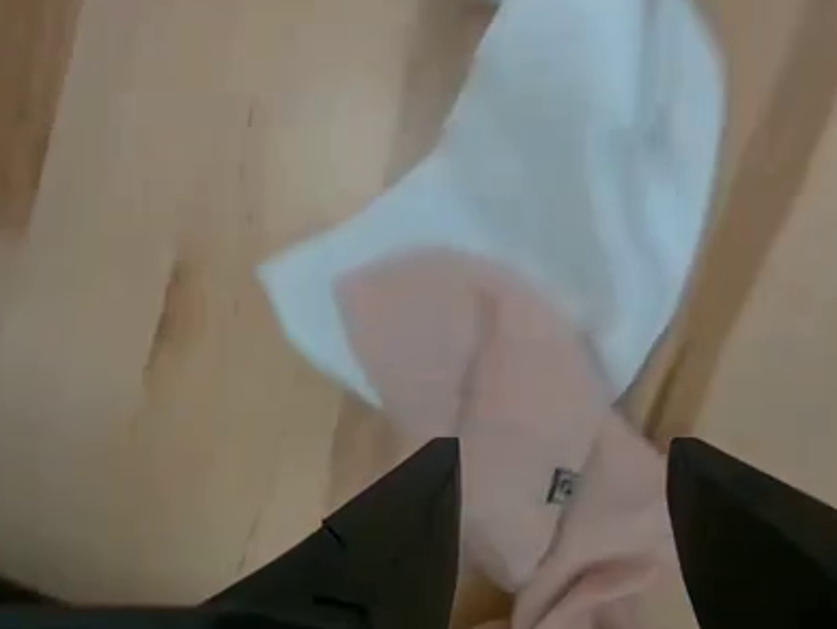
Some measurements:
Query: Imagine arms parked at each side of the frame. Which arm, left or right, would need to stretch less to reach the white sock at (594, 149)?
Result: right
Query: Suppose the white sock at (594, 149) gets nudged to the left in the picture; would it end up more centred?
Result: yes
